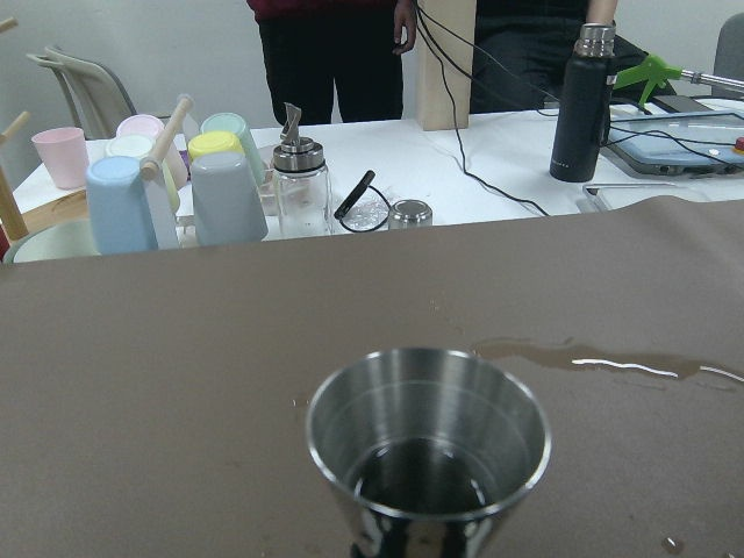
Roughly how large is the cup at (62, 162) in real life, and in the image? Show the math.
Real size ≈ 10.0 cm
Endpoints: (56, 128), (68, 188)
Apparent size = sqrt((68 - 56)^2 + (188 - 128)^2) = 61 px
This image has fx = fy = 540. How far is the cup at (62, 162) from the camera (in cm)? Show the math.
Depth = focal length * real size / apparent size = 540 * 10.0 / 61 = 88.5 cm
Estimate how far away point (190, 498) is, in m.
0.286
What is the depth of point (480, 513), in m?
0.165
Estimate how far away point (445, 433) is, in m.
0.229
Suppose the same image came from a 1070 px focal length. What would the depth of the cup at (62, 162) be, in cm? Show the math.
Depth = focal length * real size / apparent size = 1070 * 10.0 / 61 = 175.4 cm
